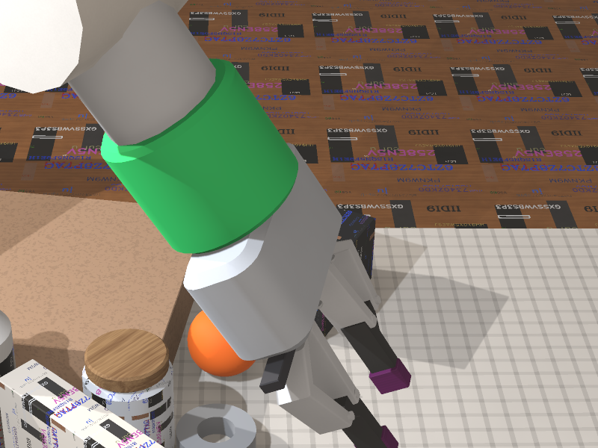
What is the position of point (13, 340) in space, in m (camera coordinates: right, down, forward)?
(-0.243, 0.100, 1.100)

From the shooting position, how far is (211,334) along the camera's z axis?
1120 millimetres

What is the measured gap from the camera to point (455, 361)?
3.882ft

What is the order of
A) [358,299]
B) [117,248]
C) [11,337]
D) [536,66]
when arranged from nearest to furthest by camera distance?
[358,299] < [11,337] < [117,248] < [536,66]

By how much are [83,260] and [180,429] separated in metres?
0.22

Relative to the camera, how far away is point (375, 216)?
2.60 metres

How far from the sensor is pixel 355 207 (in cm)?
262.1

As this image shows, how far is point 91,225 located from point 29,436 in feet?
1.01

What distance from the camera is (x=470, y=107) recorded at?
9.886ft

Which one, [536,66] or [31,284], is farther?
[536,66]

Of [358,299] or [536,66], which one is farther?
[536,66]

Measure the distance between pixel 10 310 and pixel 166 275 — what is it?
14.4cm

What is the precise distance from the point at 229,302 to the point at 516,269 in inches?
30.73

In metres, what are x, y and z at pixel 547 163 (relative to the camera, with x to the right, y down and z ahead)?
(0.538, -0.130, 2.797)

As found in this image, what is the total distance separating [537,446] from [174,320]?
0.33 m

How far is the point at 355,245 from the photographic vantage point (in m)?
1.22

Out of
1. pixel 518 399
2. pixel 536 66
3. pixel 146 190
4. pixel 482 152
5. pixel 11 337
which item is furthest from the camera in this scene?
pixel 536 66

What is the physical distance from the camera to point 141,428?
102.0 centimetres

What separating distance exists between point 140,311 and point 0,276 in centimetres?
14.2

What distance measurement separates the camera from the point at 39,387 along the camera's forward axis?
98.9 cm

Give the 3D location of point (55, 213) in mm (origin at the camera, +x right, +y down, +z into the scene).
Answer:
(-240, -11, 1273)

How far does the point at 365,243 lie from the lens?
1245 mm
